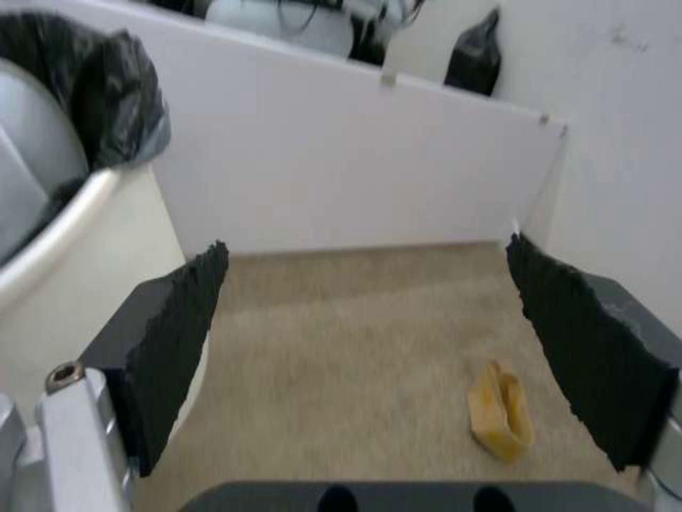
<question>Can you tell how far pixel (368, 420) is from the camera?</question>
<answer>710 millimetres.</answer>
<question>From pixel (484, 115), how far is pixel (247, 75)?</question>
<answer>737 millimetres.</answer>
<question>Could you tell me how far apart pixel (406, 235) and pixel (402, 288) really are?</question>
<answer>166 millimetres.</answer>
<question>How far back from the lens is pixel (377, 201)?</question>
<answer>1032 millimetres.</answer>
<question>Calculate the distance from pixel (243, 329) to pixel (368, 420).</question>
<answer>308 millimetres.</answer>
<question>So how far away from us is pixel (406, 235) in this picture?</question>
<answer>1147 millimetres.</answer>
